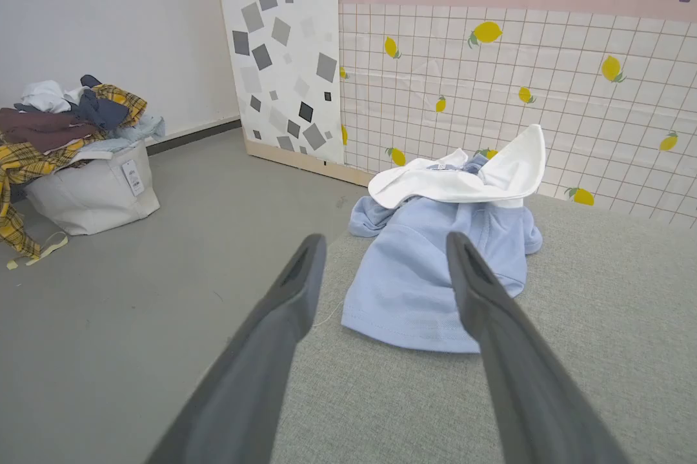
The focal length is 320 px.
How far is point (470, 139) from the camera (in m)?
0.995
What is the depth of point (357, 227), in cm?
40.9
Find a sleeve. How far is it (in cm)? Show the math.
Location: (370, 214)
Opposite edges: (361, 236), (377, 203)
Apparent span = √((377 − 361)² + (236 − 203)²) = 37 px
True span ≈ 4.8 cm
Depth = focal length × true span / apparent span = 320 × 4.8 / 37 = 41.5 cm
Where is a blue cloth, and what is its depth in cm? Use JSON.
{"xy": [401, 308], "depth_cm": 27.2}
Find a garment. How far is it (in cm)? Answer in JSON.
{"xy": [48, 129], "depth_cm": 81.1}
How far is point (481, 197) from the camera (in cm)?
29.8
